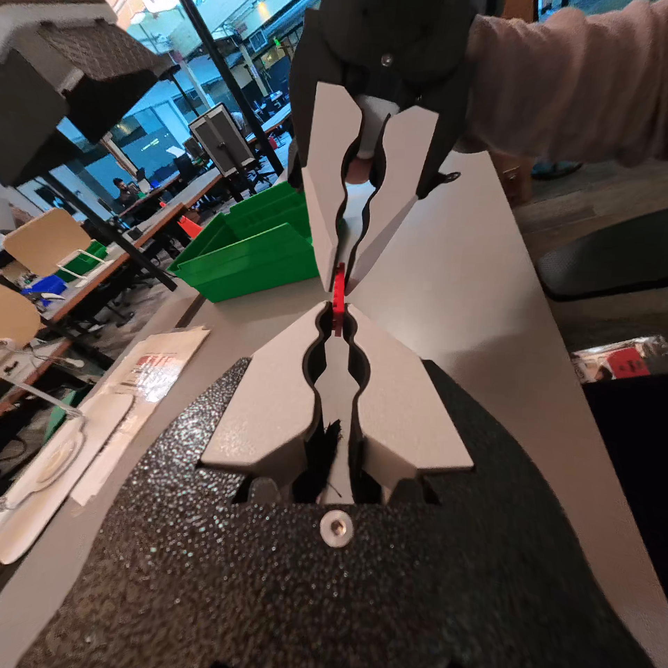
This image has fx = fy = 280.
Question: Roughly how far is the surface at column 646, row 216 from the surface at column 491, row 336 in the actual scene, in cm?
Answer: Around 20.5cm

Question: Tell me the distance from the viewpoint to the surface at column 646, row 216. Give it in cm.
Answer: Around 27.6cm

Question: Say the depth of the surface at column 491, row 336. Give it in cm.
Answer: Around 25.4cm

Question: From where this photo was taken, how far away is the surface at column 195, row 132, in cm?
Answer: Around 163.8cm

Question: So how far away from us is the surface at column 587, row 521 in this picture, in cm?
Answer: Around 15.5cm

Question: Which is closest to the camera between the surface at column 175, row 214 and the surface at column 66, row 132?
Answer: The surface at column 175, row 214

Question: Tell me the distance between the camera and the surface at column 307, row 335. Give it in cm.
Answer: Around 10.7cm

